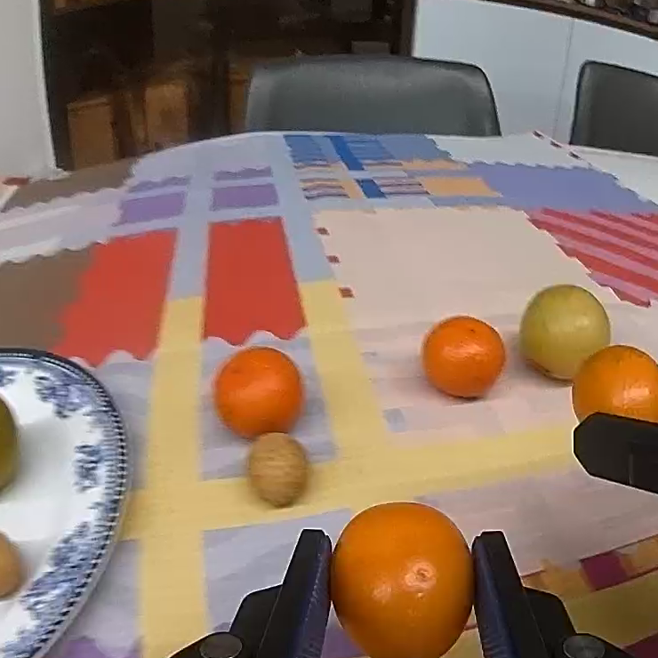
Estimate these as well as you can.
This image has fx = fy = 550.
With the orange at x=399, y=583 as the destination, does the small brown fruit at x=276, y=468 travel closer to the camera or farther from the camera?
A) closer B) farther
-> A
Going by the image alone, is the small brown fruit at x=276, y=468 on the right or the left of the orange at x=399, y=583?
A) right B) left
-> B
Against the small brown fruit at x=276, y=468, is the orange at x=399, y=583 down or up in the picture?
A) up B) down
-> B
